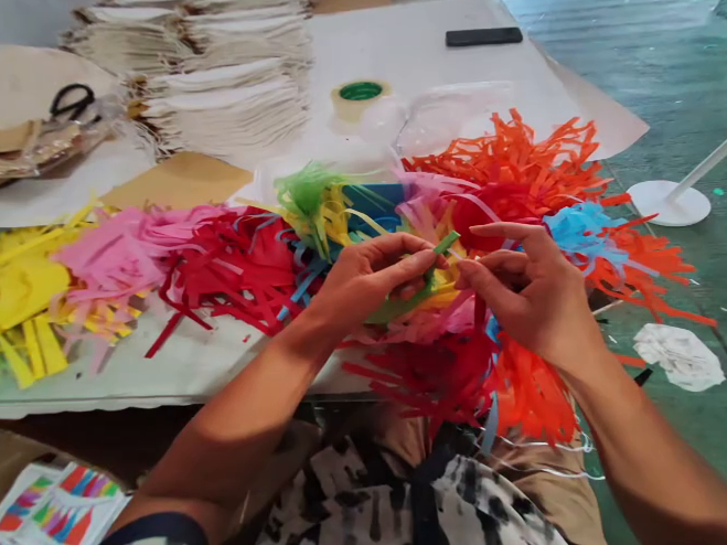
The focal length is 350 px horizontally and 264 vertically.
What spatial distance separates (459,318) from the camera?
1.166 ft

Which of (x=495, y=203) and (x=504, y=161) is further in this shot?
(x=504, y=161)

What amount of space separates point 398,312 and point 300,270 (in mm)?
147

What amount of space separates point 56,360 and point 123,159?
1.603 ft

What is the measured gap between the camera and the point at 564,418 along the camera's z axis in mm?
312

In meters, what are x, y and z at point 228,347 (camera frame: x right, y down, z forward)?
(-0.152, 0.111, 0.414)

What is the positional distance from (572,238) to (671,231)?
57.32 inches

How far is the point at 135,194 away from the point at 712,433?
64.76 inches

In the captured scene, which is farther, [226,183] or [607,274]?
[226,183]

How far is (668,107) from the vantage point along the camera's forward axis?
162.3 cm

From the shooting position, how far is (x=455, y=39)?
0.707m

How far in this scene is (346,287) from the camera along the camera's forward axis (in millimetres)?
270

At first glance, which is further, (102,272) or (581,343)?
(102,272)

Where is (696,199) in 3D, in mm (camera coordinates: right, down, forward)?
(1357, -391, 1295)

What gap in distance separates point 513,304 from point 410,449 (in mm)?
448

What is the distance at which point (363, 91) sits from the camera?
60.5cm

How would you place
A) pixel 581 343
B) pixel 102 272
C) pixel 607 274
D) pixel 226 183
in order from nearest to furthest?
pixel 581 343
pixel 607 274
pixel 102 272
pixel 226 183

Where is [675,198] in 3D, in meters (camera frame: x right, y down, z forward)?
(1.283, -0.405, 1.316)

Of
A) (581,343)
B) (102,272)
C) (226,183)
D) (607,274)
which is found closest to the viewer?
(581,343)

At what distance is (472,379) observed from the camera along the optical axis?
1.054ft

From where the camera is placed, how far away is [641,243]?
1.259 ft

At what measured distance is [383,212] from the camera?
16.64 inches

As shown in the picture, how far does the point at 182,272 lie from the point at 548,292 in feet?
1.340
